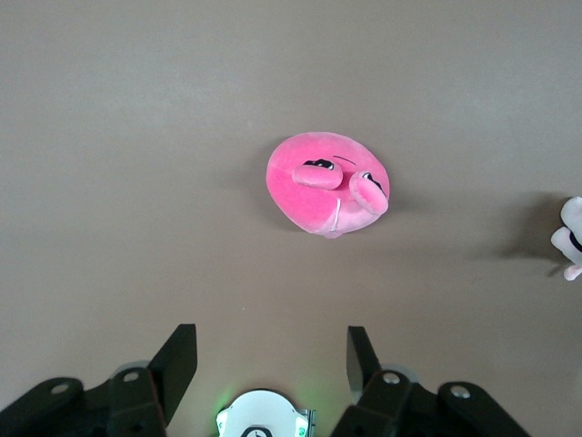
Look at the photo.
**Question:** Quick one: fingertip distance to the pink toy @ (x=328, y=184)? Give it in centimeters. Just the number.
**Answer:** 28.2

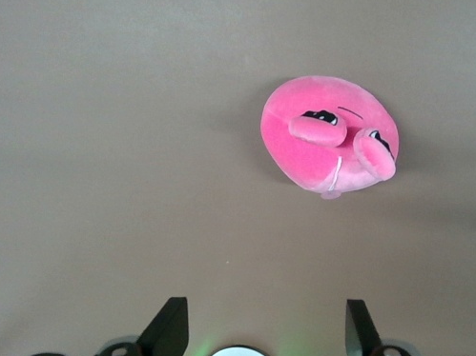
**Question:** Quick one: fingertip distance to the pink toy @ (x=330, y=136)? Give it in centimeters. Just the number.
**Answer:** 25.0

